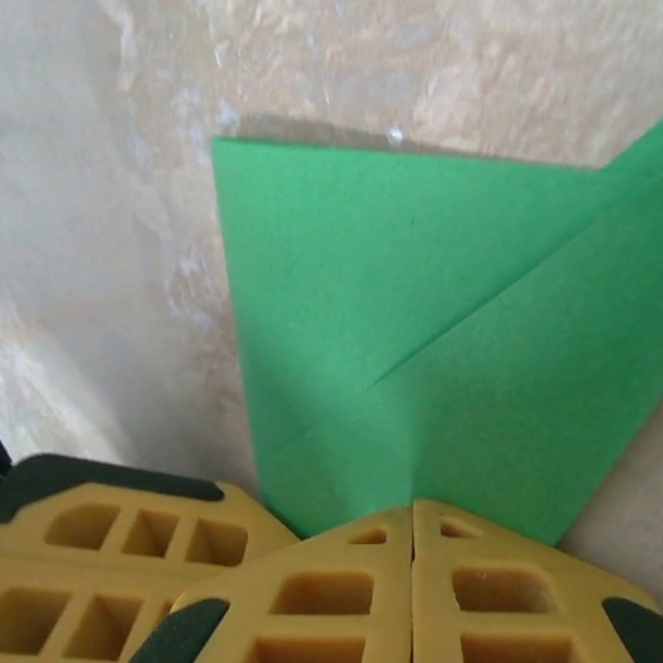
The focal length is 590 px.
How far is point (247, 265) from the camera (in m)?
0.102
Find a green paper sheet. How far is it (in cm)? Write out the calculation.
Location: (465, 328)
Endpoints: (507, 160), (552, 541)
Apparent span = sqrt((552 - 507)**2 + (541 - 160)**2) = 384 px
Real span ~ 4.8 cm
Depth = focal length * real span / apparent span = 590 * 4.8 / 384 = 7.4 cm
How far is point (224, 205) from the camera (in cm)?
10.2
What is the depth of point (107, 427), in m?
0.179
